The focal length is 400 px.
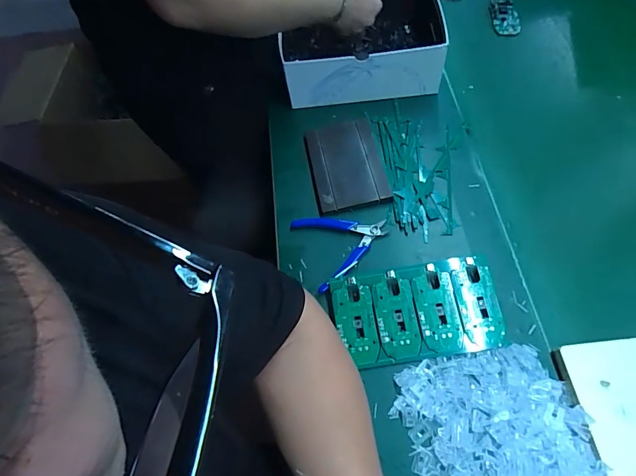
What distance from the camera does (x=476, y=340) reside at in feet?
1.466

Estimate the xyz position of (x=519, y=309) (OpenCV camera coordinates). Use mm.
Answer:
(236, 84, 466)

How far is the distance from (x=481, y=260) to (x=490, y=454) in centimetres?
20.5

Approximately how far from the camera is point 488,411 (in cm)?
40.3

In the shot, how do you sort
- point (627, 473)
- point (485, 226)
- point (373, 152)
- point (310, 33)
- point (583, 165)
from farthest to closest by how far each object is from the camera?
point (583, 165) → point (310, 33) → point (373, 152) → point (485, 226) → point (627, 473)

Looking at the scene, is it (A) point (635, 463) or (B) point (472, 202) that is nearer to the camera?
(A) point (635, 463)

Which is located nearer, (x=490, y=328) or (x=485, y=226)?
(x=490, y=328)

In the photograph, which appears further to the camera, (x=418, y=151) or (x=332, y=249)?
(x=418, y=151)

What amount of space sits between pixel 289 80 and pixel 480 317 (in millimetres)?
407

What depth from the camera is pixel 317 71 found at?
0.561m

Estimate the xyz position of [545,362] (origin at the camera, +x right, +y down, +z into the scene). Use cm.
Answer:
(24.9, 13.6, 43.5)

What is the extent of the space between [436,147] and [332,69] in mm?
184

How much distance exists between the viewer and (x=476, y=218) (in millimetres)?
514

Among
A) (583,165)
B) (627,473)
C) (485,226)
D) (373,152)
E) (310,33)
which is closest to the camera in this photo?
(627,473)

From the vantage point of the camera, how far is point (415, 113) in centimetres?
60.3

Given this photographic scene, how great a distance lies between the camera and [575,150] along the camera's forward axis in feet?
2.372

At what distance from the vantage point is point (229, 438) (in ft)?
1.060

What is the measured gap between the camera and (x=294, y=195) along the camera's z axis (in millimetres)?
548

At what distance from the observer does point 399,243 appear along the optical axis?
0.513m

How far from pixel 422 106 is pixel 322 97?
153 millimetres

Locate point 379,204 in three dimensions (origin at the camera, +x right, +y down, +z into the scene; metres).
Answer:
(0.082, -0.044, 0.530)

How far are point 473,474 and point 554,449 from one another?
0.080 m

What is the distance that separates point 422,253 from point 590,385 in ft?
0.722
